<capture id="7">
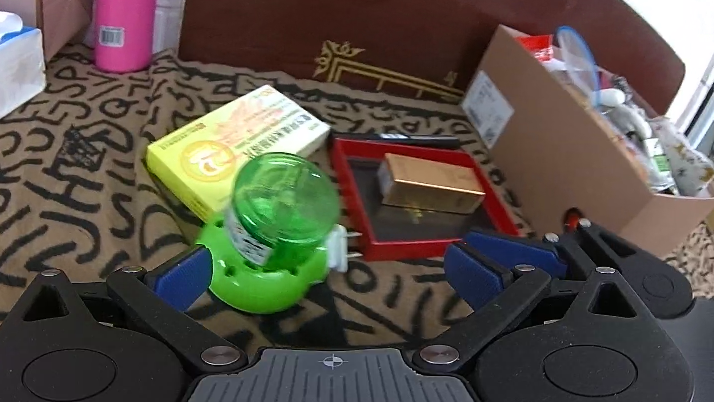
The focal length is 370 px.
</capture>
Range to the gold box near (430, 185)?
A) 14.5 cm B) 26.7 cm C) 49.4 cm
B) 26.7 cm
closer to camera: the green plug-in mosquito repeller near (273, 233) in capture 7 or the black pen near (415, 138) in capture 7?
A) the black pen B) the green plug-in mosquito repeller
B) the green plug-in mosquito repeller
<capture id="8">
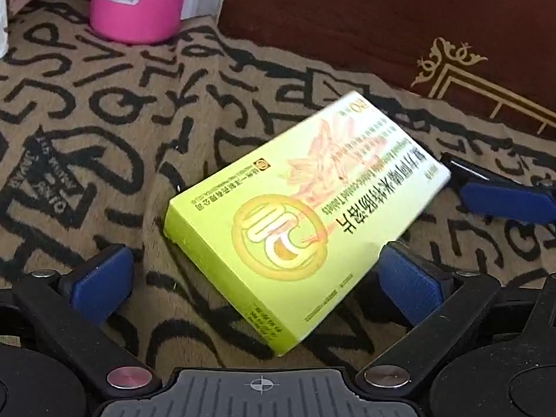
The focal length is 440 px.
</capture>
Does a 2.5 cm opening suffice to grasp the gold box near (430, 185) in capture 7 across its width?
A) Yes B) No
B) No
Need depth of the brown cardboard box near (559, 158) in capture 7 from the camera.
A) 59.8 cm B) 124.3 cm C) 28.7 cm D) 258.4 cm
C) 28.7 cm
